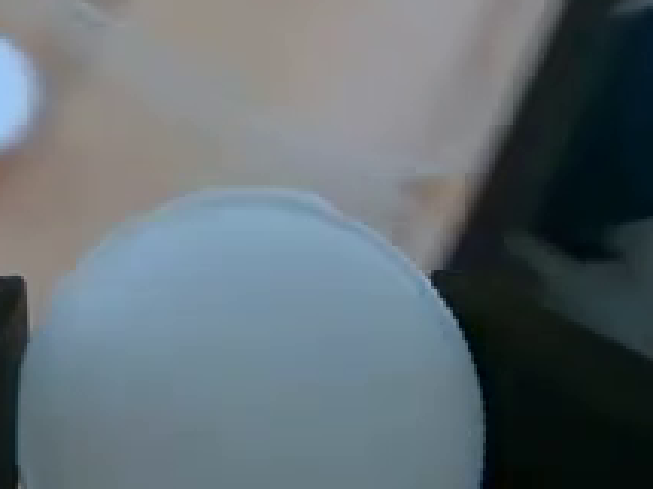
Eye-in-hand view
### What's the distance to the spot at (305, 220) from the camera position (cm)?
9.5 cm

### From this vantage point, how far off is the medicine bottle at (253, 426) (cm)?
9.2 cm

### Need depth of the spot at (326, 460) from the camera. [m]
0.093 m

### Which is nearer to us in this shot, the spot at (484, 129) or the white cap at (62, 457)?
the white cap at (62, 457)

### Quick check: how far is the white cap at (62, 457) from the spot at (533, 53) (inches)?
11.2 in

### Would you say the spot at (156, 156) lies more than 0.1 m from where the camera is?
yes

